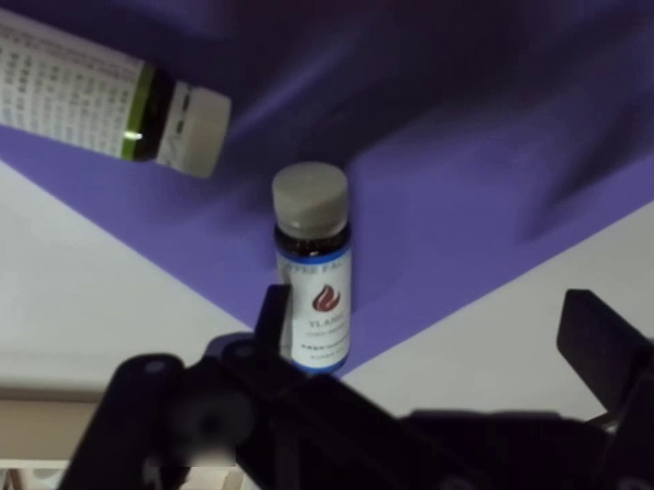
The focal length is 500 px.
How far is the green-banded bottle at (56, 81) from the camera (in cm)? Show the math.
Real span ≈ 2.5 cm
Opposite edges: (41, 136), (70, 35)
Apparent span = sqrt((70 - 41)^2 + (136 - 35)^2) = 105 px
Distance from the camera = focal length * real span / apparent span = 500 * 2.5 / 105 = 11.9 cm
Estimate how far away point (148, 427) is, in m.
0.089
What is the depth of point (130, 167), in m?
0.149
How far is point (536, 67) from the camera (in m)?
0.149
